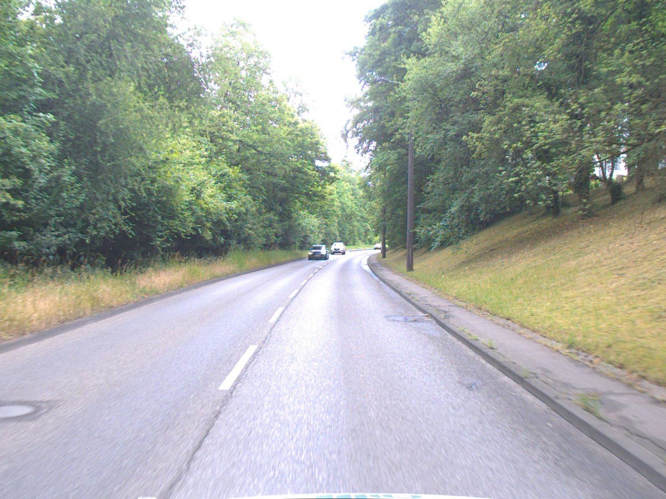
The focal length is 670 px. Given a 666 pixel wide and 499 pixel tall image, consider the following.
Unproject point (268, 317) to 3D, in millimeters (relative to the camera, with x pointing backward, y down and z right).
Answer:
(-13887, 1347, -1331)

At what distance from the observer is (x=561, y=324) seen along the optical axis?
10.6 m

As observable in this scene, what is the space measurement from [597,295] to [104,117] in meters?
11.7

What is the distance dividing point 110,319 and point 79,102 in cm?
499

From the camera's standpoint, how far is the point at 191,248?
34282 mm

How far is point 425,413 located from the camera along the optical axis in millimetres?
6283

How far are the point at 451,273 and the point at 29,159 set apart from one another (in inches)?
652

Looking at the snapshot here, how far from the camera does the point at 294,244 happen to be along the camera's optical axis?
71.8m

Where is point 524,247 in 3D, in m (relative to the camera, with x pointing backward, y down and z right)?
(-24.20, -0.06, 6.89)

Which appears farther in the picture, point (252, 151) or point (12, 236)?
point (252, 151)

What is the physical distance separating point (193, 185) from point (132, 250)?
11.5 ft

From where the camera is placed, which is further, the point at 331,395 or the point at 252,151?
the point at 252,151

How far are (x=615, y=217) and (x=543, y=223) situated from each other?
298 inches

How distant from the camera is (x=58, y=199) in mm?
14403

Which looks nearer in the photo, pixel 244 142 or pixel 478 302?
pixel 478 302

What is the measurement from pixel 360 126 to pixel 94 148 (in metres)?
41.6

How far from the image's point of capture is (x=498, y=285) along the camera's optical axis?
56.5 feet

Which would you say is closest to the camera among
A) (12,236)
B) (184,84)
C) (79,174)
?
(12,236)

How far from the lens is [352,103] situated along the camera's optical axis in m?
51.2

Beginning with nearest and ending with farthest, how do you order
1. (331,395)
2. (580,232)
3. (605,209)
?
(331,395) < (580,232) < (605,209)

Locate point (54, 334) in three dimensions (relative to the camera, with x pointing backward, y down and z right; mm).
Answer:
(-10682, 1297, -4416)

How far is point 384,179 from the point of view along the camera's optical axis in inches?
2252

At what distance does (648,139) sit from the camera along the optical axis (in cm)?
1247
